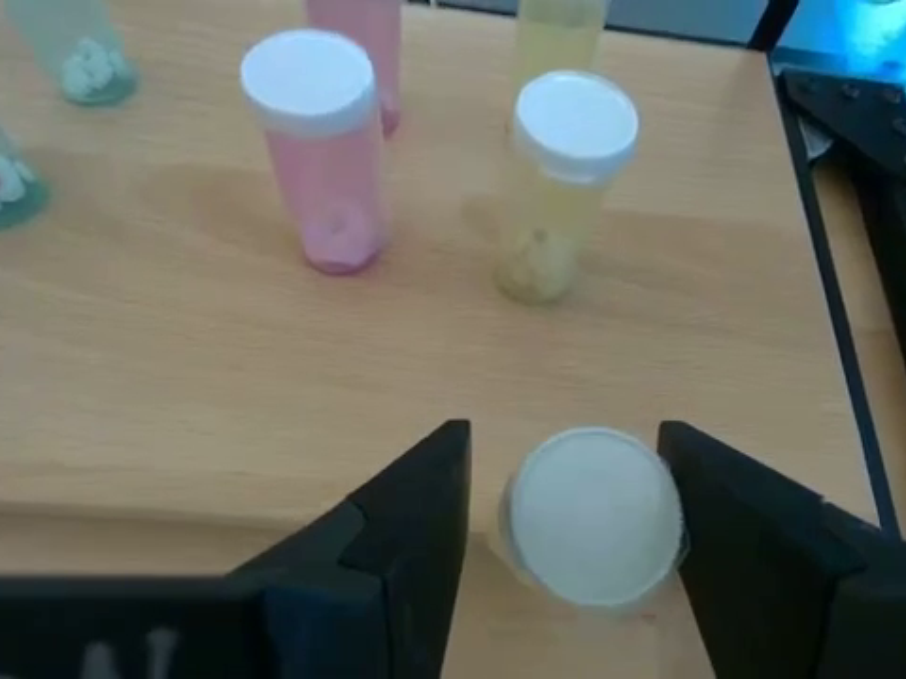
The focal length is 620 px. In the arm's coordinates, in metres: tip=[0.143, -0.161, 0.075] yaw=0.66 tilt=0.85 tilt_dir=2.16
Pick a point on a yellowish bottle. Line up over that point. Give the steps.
Yellowish bottle: pixel (559, 187)
Going straight down, the gripper lands at: (576, 439)
Error right in the image ≈ -0.002 m
Error up in the image ≈ 0.055 m
Image right, in the arm's axes = (cos(yaw), sin(yaw)) = (cos(0.66), sin(0.66)) = (0.790, 0.613)
Image up, in the arm's axes = (-sin(yaw), cos(yaw)) = (-0.613, 0.790)
Move = error right × image right + error up × image up = -0.002 × (0.790, 0.613) + 0.055 × (-0.613, 0.790) = (-0.035, 0.042) m
Target = tip + move = (0.143, -0.161) + (-0.035, 0.042) = (0.108, -0.119) m
Length of the move = √((-0.035)² + 0.042²) = 0.055 m
Already lined up (within 0.02 m)? 0.055 ≥ 0.02, so no
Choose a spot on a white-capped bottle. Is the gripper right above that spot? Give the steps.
White-capped bottle: pixel (593, 513)
Going straight down, the gripper lands at: (576, 439)
Error right in the image ≈ 0.000 m
Error up in the image ≈ -0.015 m
Image right, in the arm's axes = (cos(yaw), sin(yaw)) = (cos(0.66), sin(0.66)) = (0.790, 0.613)
Image up, in the arm's axes = (-sin(yaw), cos(yaw)) = (-0.613, 0.790)
Move = error right × image right + error up × image up = 0.000 × (0.790, 0.613) + (-0.015) × (-0.613, 0.790) = (0.009, -0.012) m
Target = tip + move = (0.143, -0.161) + (0.009, -0.012) = (0.152, -0.173) m
Length of the move = √(0.009² + (-0.012)²) = 0.015 m
Lined up (within 0.02 m)? 0.015 < 0.02, so yes
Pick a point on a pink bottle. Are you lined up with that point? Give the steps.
Pink bottle: pixel (319, 148)
Going straight down, the gripper lands at: (576, 439)
Error right in the image ≈ -0.053 m
Error up in the image ≈ 0.061 m
Image right, in the arm's axes = (cos(yaw), sin(yaw)) = (cos(0.66), sin(0.66)) = (0.790, 0.613)
Image up, in the arm's axes = (-sin(yaw), cos(yaw)) = (-0.613, 0.790)
Move = error right × image right + error up × image up = -0.053 × (0.790, 0.613) + 0.061 × (-0.613, 0.790) = (-0.079, 0.016) m
Target = tip + move = (0.143, -0.161) + (-0.079, 0.016) = (0.064, -0.145) m
Length of the move = √((-0.079)² + 0.016²) = 0.081 m
Lined up (within 0.02 m)? 0.081 ≥ 0.02, so no
